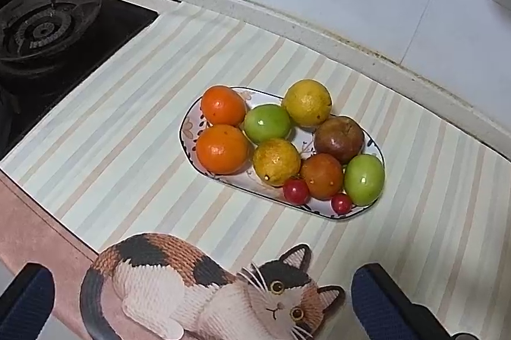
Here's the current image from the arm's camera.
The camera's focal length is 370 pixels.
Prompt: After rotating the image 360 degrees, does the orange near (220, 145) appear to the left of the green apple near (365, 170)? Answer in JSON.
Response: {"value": "yes"}

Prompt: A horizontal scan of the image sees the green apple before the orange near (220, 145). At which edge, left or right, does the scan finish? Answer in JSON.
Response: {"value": "left"}

